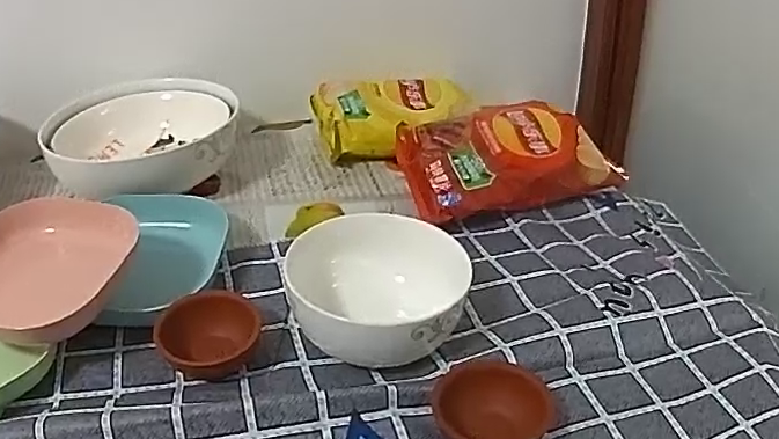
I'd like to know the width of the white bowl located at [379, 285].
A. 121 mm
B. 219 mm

A

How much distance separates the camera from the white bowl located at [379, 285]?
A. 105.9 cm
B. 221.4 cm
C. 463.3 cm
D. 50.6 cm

D

